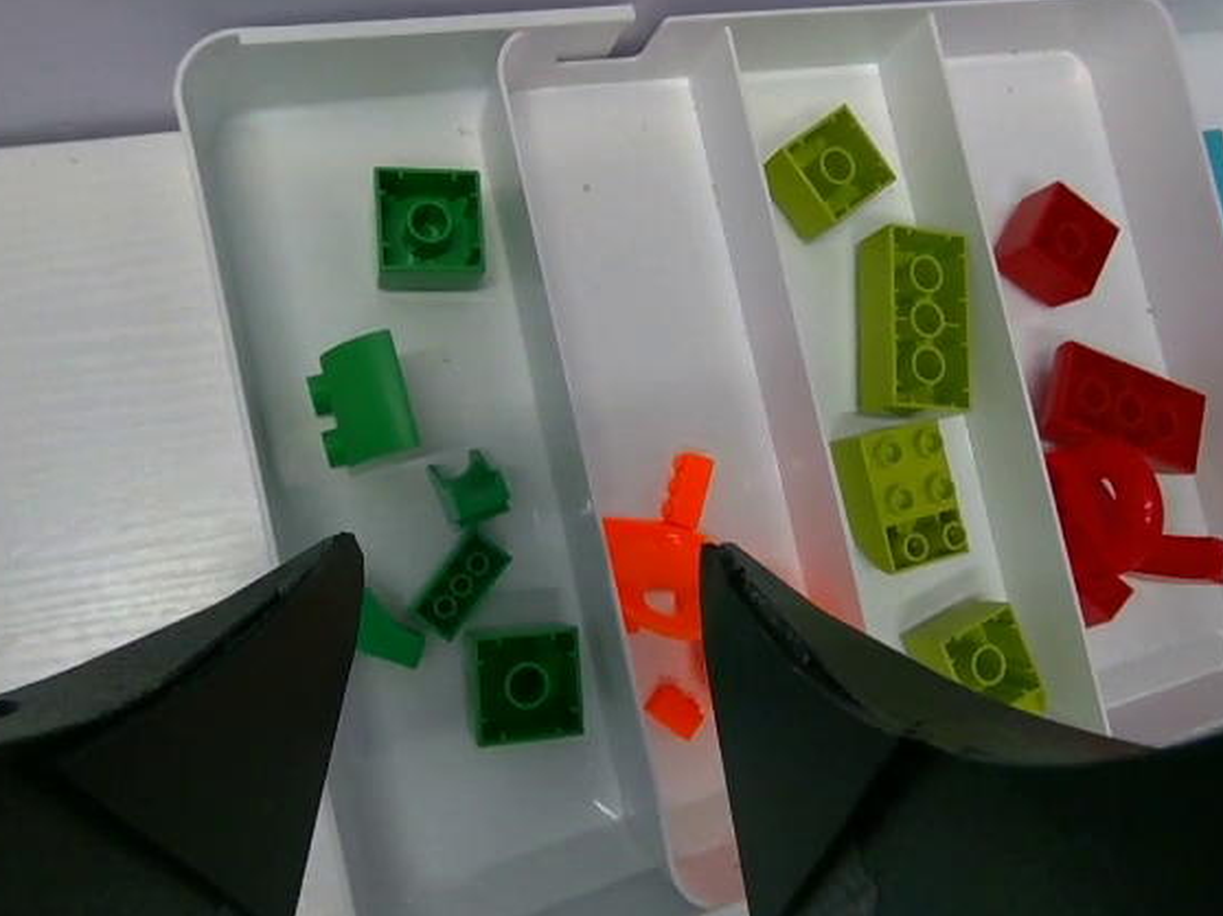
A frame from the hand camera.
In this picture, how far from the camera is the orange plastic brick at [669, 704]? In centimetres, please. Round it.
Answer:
27 cm
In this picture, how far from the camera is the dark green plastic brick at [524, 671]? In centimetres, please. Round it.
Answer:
25 cm
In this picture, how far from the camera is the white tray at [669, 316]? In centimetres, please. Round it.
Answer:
29 cm
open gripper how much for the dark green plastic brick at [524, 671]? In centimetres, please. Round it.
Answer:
3 cm
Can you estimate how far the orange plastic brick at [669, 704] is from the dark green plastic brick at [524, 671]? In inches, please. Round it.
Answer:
2 in
